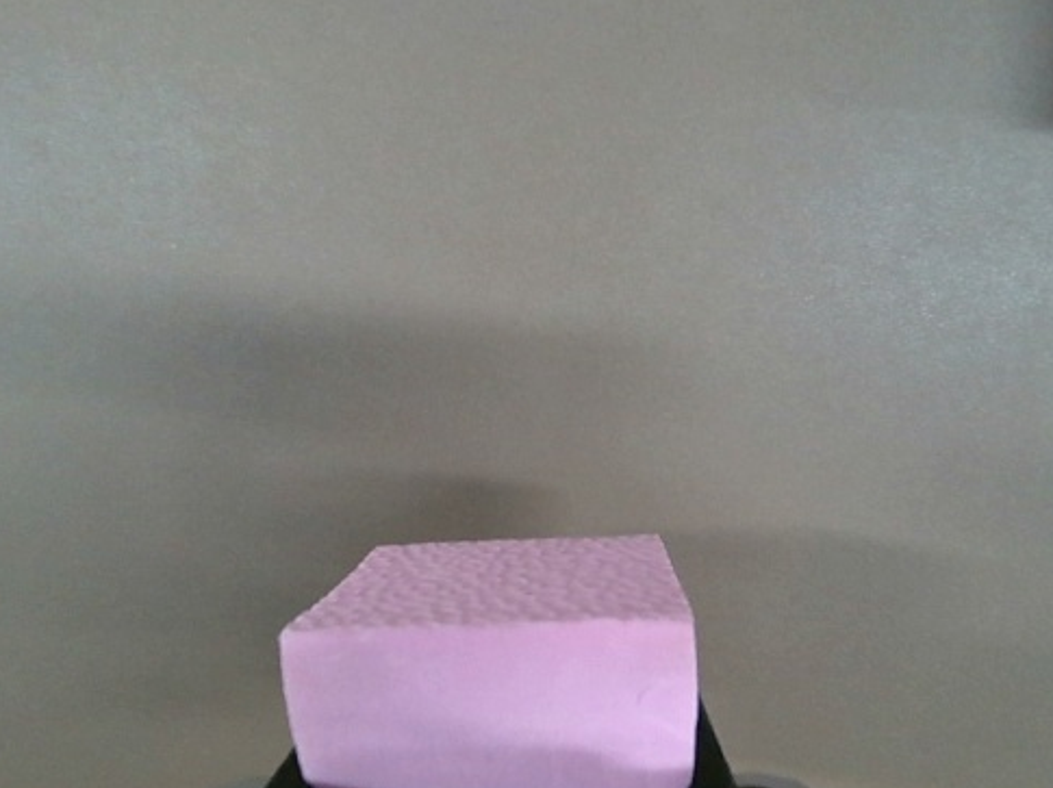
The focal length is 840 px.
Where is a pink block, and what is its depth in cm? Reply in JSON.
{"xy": [491, 695], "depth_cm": 11.8}
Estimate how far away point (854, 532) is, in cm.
24.6
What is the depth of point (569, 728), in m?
0.118
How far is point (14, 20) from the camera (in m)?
0.248
